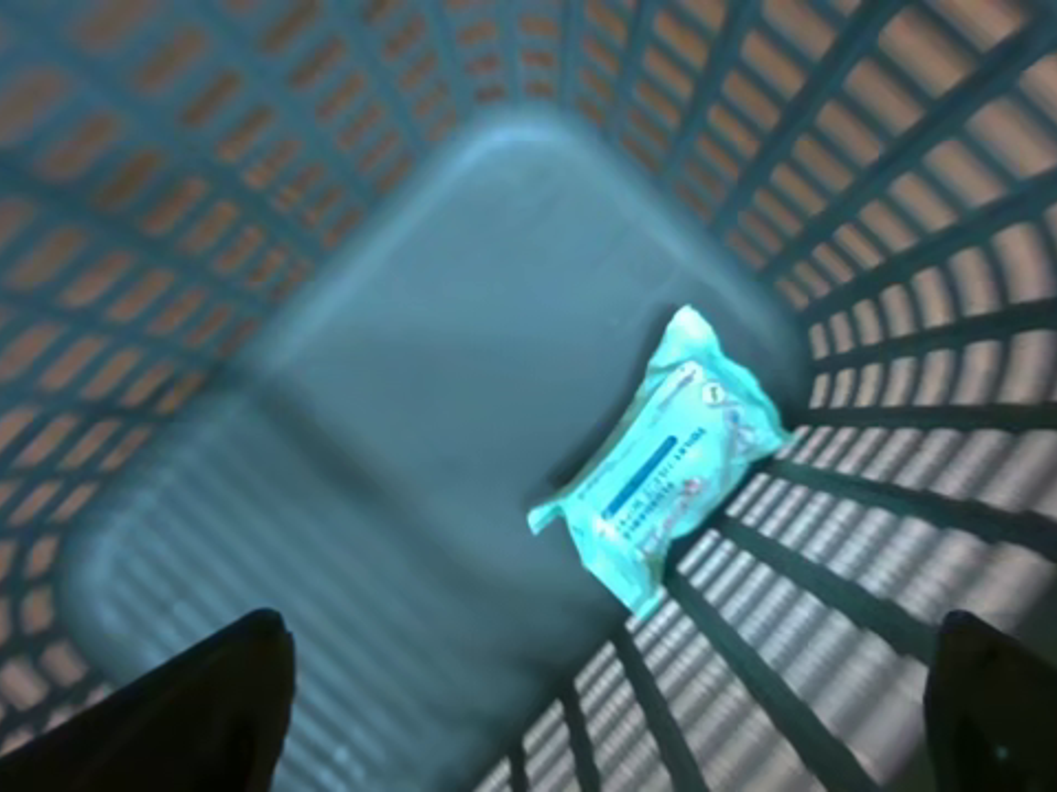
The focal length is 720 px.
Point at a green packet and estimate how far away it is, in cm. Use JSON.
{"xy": [701, 427], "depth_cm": 33.5}
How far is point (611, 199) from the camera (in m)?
0.381
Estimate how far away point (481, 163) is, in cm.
37.8
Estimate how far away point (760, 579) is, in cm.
26.3
